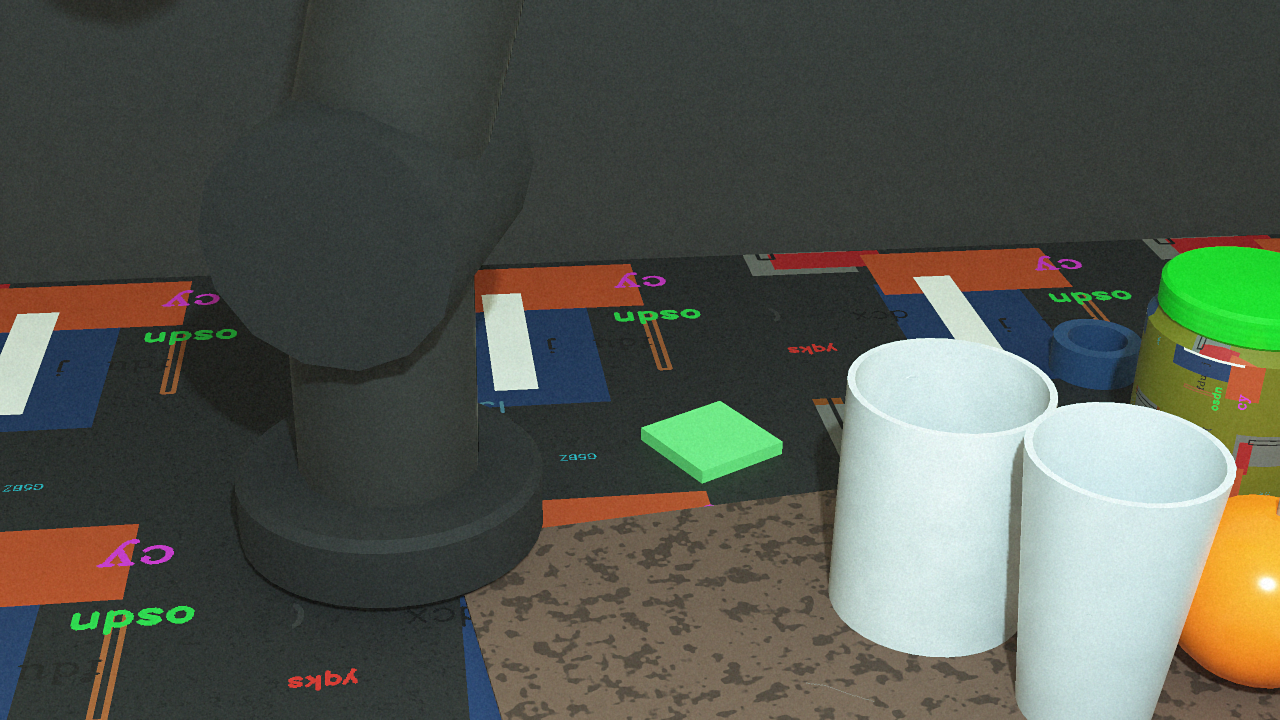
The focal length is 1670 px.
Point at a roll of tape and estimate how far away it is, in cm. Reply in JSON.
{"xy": [1094, 354], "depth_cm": 88.5}
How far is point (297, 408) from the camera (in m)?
0.710
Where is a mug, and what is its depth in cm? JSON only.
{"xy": [933, 494], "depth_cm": 64.5}
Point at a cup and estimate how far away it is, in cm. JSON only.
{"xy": [1111, 555], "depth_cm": 58.4}
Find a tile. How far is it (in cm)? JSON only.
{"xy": [711, 441], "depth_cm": 82.0}
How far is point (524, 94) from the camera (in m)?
1.110
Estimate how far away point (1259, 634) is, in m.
0.630
